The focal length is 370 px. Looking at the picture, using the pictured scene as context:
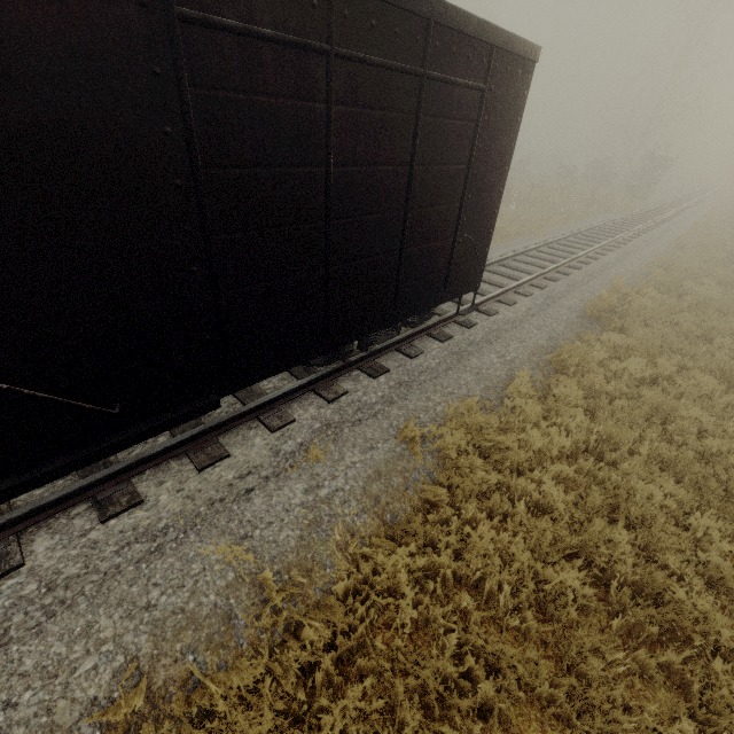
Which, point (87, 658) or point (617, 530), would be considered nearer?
point (87, 658)

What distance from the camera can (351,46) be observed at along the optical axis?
10.8 ft

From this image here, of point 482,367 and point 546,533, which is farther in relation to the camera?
point 482,367

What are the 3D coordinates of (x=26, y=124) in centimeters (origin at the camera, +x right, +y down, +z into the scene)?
(-194, -139, 210)

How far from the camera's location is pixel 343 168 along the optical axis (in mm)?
3793

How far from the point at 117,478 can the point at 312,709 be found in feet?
10.3

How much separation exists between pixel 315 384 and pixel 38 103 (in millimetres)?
4459

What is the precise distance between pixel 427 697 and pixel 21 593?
3.70 metres

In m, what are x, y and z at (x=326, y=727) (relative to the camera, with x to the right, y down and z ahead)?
(-0.31, 2.75, 2.80)

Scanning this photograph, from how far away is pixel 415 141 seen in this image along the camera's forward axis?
4.30m

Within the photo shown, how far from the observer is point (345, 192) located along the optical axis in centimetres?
395

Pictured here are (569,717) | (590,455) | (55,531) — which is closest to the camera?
(569,717)

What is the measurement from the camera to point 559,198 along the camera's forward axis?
2542cm

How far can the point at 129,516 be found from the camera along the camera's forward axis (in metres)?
3.96

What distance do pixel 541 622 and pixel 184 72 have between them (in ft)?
19.4

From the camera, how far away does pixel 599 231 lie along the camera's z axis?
19.0m

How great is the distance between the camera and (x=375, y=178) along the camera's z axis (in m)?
4.16

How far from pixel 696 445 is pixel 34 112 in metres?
8.99

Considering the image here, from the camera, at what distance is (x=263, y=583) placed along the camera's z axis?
147 inches

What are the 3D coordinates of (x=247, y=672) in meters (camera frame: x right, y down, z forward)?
(-1.04, 2.66, 3.19)

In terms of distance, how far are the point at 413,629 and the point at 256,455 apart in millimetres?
2673

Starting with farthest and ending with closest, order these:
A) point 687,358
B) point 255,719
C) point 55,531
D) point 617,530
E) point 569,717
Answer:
point 687,358, point 617,530, point 55,531, point 569,717, point 255,719

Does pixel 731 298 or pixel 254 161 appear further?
pixel 731 298
